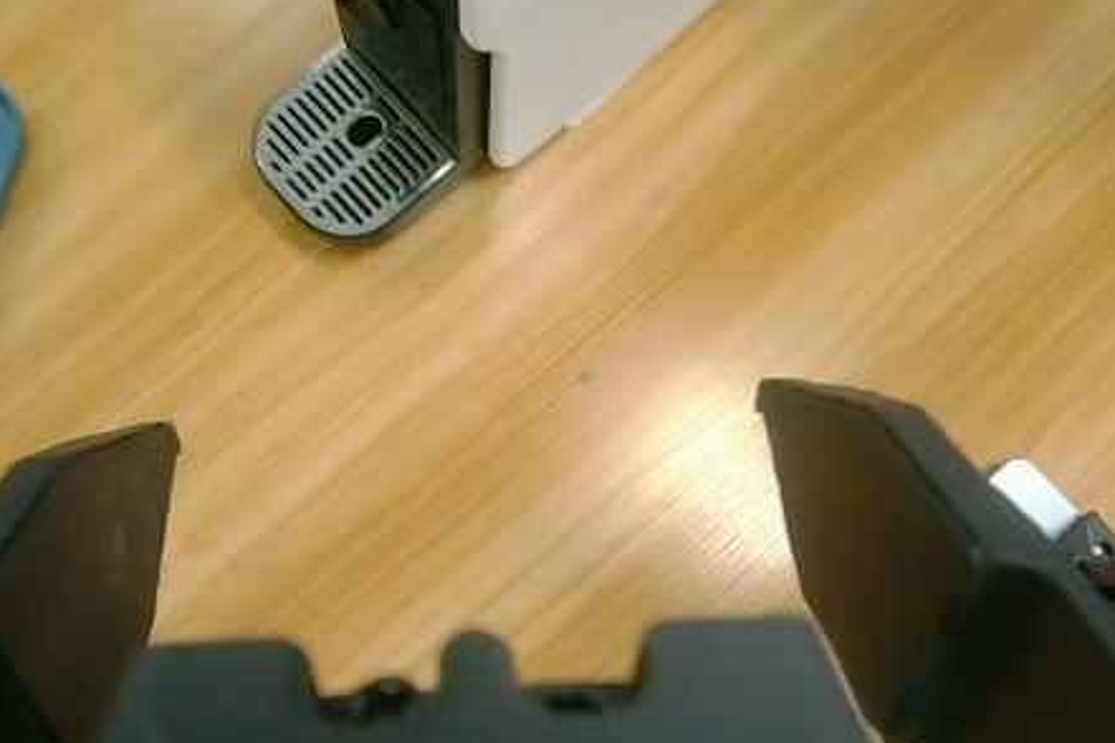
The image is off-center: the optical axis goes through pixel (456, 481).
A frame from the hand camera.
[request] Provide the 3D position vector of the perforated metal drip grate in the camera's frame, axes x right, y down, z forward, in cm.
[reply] (-5.6, -16.1, 36.3)
